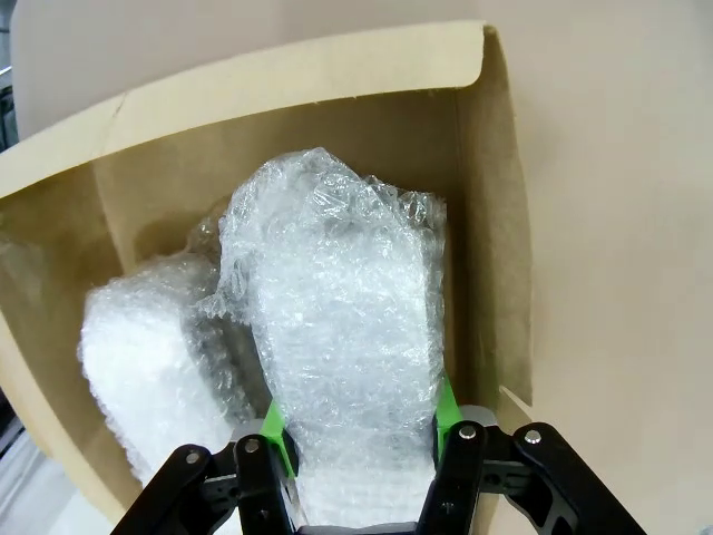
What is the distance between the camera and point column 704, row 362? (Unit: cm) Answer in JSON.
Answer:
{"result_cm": 19.2}
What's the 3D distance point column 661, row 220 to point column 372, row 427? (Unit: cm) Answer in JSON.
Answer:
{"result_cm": 16.7}
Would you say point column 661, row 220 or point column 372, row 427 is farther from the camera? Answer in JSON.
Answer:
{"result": "point column 661, row 220"}
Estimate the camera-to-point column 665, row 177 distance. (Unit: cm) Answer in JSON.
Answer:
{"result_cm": 15.2}
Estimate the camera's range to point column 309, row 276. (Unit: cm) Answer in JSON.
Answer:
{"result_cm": 10.8}
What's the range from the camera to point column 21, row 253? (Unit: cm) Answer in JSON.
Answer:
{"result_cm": 12.9}
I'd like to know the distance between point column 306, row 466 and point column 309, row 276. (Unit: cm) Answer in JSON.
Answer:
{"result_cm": 6.8}
